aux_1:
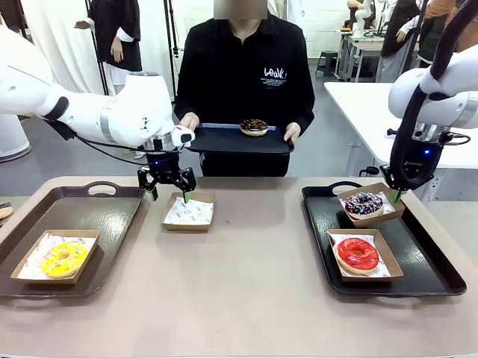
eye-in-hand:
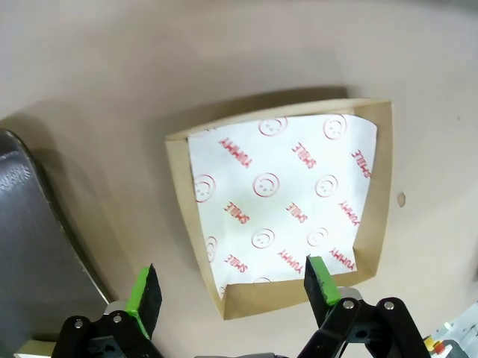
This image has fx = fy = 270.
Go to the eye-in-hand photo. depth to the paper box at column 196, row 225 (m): 0.167
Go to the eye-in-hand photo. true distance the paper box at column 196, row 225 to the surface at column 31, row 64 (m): 0.154
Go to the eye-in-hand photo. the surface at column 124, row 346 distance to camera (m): 0.074
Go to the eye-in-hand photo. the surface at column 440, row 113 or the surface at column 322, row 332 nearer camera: surface at column 322, row 332
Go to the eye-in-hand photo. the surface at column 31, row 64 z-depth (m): 0.125
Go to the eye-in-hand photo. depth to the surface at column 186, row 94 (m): 0.151
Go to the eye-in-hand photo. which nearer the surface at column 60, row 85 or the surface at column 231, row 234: surface at column 60, row 85
